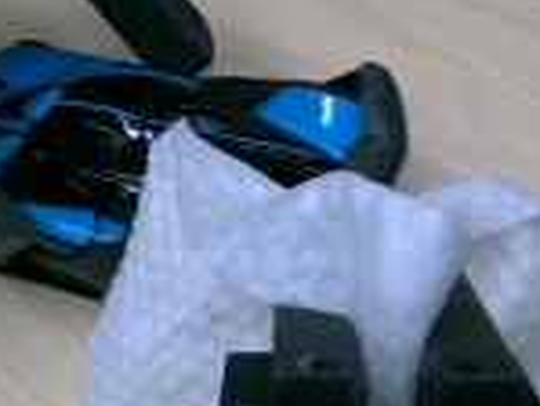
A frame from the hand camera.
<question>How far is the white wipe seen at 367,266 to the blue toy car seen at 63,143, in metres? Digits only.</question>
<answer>0.121</answer>
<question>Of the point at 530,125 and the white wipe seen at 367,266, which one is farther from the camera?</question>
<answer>point at 530,125</answer>
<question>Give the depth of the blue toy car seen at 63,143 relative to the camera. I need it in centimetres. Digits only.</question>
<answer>19.4</answer>
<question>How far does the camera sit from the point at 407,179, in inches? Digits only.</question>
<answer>8.3</answer>
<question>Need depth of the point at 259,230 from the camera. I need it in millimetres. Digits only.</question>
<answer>99</answer>
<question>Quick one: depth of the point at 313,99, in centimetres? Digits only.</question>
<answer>19.4</answer>
